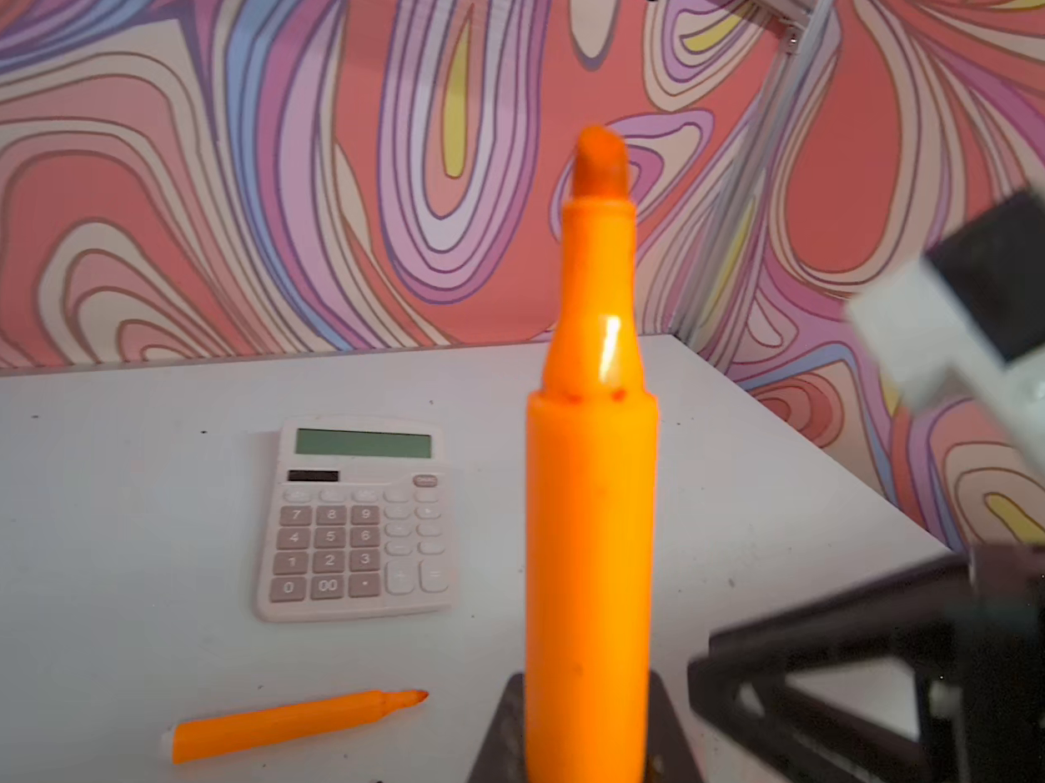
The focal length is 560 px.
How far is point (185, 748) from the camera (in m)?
0.260
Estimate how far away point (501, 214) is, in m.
0.657
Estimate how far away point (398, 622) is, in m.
0.356
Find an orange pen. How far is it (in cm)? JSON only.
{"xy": [589, 507], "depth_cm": 6.4}
